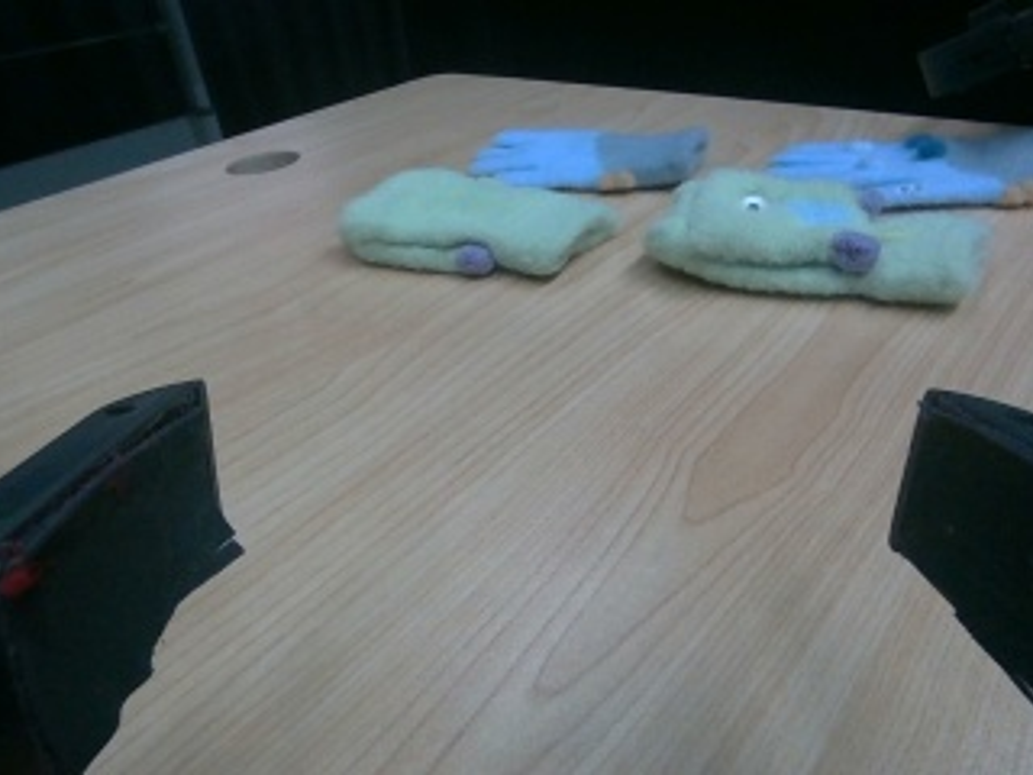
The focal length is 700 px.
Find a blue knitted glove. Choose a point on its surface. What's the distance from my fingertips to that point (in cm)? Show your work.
Where the fingertips would meet: pixel (550, 434), depth ≈ 11.4 cm
Blue knitted glove: pixel (589, 159), depth ≈ 37.8 cm
Forward = object depth - fingertip depth = 37.8 - 11.4 = 26.4 cm
Right of the fingertips ≈ 4.3 cm
Down from the fingertips ≈ -13.1 cm
Total distance = √(forward² + right² + down²) = √(26.4² + 4.3² + (-13.1)²) = 29.8 cm
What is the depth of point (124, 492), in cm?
7.0
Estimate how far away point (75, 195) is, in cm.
45.9
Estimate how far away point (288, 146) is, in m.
0.501
